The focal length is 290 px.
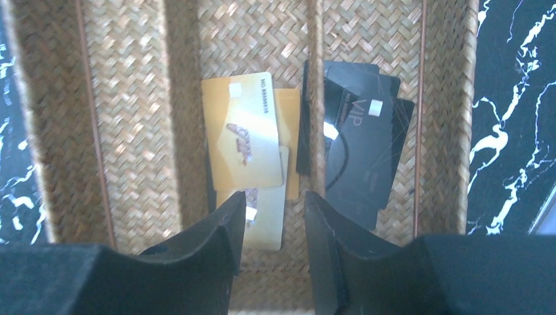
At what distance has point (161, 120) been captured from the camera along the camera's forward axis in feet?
0.72

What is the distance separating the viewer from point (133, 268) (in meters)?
0.04

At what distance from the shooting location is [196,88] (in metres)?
0.20

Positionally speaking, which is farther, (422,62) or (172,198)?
(172,198)

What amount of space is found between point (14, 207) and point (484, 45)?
0.39m

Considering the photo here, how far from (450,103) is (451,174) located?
0.04 metres

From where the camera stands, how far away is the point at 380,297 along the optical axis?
0.05 metres

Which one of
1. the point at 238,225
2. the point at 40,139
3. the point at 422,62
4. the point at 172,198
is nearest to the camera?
the point at 238,225

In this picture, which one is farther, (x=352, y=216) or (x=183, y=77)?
(x=352, y=216)

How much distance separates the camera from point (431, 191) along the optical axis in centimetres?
20.8

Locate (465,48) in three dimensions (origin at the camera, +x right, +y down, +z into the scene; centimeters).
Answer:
(10.0, -5.9, 15.0)

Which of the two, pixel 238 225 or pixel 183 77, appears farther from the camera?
pixel 183 77

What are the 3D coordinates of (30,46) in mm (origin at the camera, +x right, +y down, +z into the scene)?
(-144, -66, 163)

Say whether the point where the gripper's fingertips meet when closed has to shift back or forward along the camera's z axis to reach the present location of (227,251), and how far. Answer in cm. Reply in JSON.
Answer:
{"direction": "back", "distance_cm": 5.6}

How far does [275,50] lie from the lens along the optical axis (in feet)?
0.68

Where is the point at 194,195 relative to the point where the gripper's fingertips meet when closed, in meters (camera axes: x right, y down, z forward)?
(-0.054, 0.005, 0.041)

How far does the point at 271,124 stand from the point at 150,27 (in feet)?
0.38

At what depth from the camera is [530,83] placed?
0.683 ft

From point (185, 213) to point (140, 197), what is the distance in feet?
0.27

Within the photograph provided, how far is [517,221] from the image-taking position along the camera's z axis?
22.5 centimetres

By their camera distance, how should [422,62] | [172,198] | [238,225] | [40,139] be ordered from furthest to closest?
[172,198], [422,62], [40,139], [238,225]

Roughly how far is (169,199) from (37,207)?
11.5cm

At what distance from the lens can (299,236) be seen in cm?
22.9

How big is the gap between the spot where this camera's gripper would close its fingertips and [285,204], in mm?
78

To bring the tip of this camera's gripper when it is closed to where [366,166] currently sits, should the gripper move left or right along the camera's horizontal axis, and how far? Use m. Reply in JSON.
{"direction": "right", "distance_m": 0.069}

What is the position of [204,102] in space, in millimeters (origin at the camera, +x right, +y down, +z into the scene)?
(-56, -44, 213)

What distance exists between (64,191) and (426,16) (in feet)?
0.90
